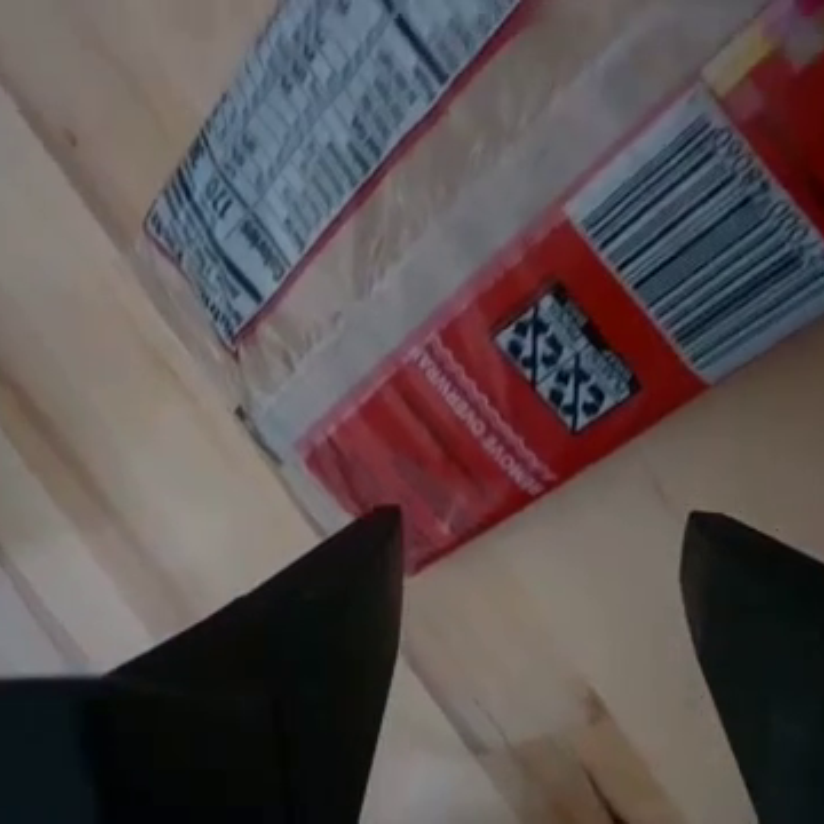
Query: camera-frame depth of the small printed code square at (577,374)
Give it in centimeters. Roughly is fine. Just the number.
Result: 14
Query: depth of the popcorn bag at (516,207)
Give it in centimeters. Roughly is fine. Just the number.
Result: 14
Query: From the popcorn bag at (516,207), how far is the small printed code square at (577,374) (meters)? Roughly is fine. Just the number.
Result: 0.03
